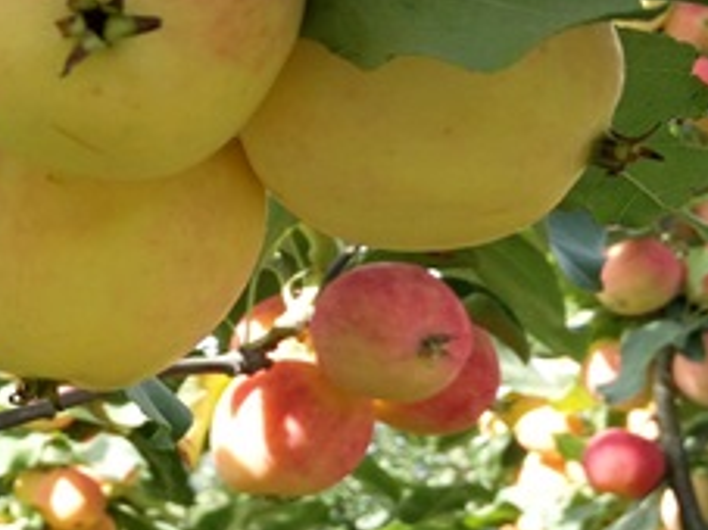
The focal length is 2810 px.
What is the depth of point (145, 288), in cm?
37.9
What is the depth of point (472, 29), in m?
0.348
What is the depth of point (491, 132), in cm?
36.5
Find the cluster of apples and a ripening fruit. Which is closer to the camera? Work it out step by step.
Cluster of apples: pixel (347, 378), depth ≈ 69.8 cm
Ripening fruit: pixel (435, 141), depth ≈ 36.4 cm
Depths: 36.4 < 69.8
Closer: ripening fruit
